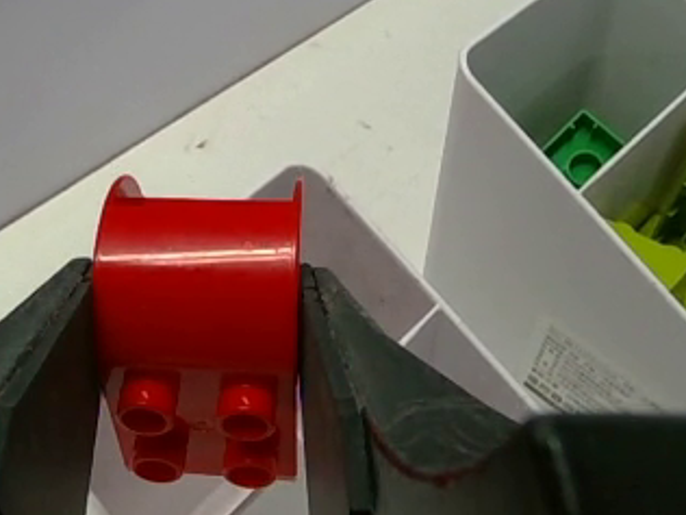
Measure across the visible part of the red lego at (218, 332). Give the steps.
Real size ≈ 3.1 cm
Opposite edges: (97, 330), (297, 334)
Size in the image = sqrt((297 - 97)^2 + (334 - 330)^2) = 200 px
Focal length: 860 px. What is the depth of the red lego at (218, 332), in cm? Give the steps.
Depth = focal length * real size / size in the image = 860 * 3.1 / 200 = 13.3 cm
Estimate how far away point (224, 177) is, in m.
0.400
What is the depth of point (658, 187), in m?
0.292
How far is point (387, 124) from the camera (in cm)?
42.1
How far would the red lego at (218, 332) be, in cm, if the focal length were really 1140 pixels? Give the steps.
Depth = focal length * real size / size in the image = 1140 * 3.1 / 200 = 17.7 cm
